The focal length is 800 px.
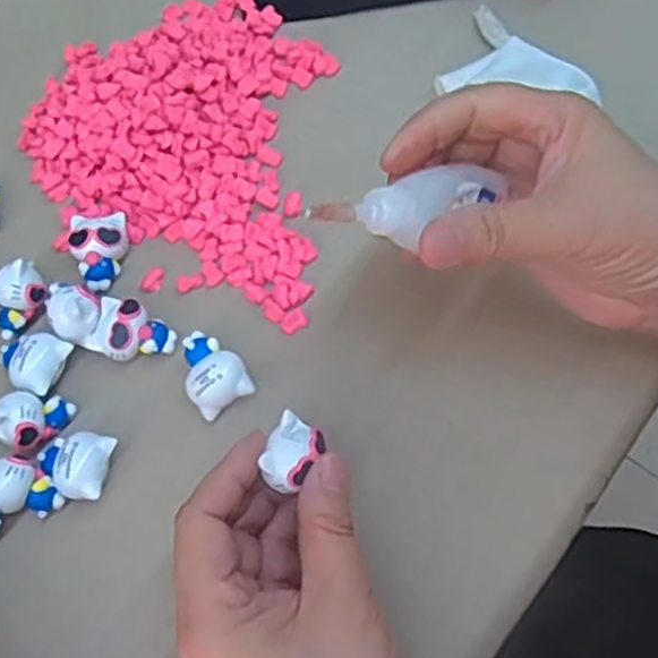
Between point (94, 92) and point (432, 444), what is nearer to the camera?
point (432, 444)

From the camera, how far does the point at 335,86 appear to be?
400mm

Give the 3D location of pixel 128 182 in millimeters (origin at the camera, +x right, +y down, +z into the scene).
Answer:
(-94, -69, 368)

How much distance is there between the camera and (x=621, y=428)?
1.108 feet

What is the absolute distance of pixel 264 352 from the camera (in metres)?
0.35

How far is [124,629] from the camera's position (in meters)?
0.31

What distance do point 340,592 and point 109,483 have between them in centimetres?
11.1

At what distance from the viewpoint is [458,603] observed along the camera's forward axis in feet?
1.03

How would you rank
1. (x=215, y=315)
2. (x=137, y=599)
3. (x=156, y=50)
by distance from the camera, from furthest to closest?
(x=156, y=50), (x=215, y=315), (x=137, y=599)

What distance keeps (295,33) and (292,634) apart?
295 millimetres

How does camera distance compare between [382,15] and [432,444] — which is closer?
[432,444]

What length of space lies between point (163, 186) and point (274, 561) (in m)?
0.17

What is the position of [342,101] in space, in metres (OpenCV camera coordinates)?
(0.006, -0.114, 0.397)

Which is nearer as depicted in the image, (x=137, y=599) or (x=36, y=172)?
(x=137, y=599)

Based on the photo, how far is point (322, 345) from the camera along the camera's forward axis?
348mm

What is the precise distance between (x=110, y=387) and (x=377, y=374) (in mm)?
114

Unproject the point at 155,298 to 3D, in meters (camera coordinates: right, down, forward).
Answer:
(-0.078, -0.014, 0.356)

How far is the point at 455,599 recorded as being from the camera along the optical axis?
31.4 centimetres

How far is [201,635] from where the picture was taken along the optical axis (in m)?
0.25

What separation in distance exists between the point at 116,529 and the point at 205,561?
0.07m

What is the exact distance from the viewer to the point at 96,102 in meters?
0.38

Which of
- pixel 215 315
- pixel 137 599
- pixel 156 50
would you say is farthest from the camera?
pixel 156 50

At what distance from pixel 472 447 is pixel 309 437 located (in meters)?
0.08
